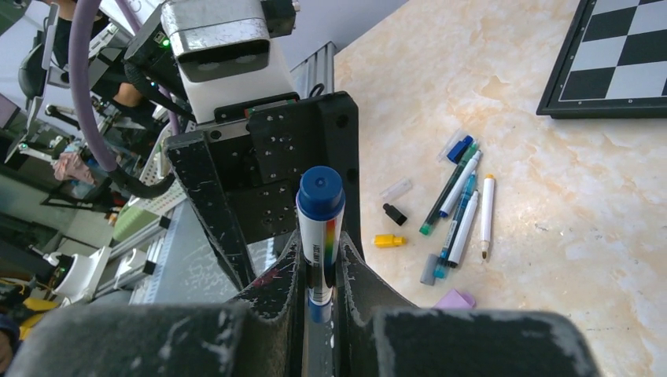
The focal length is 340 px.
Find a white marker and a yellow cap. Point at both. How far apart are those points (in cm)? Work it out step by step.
White marker: pixel (457, 188), depth: about 36.1 cm
Yellow cap: pixel (385, 239), depth: about 38.5 cm
Offset across the image: about 9.3 cm
Depth offset = 38.5 - 36.1 = 2.4 cm
Straight-line distance = sqrt(offset across the image^2 + depth offset^2) = sqrt(9.3^2 + 2.4^2) = 9.6 cm
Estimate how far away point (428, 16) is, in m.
0.567
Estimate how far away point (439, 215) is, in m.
0.366
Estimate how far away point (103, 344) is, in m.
0.032
